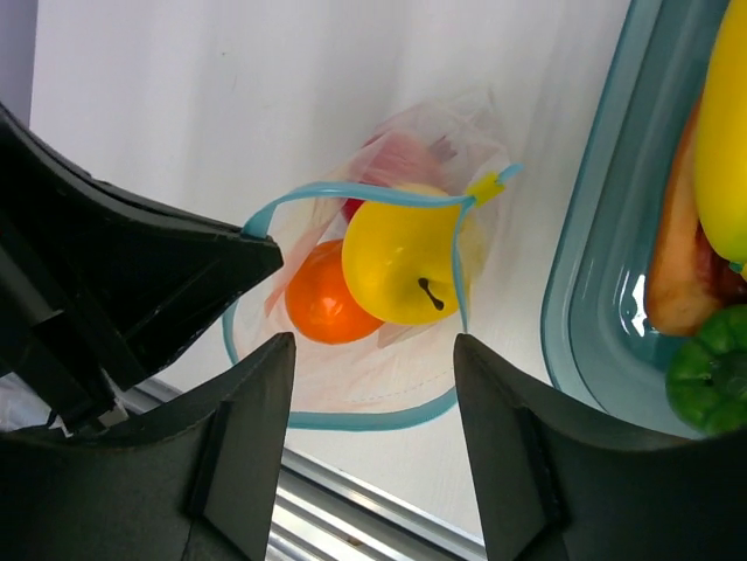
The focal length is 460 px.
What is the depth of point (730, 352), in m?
0.220
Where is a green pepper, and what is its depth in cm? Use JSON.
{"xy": [706, 374], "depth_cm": 22.6}
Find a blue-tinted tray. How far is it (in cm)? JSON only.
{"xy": [605, 357], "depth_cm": 30.0}
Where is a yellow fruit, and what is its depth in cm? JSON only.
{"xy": [721, 127], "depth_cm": 17.8}
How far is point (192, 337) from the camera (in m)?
0.188
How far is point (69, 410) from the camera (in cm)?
14.7
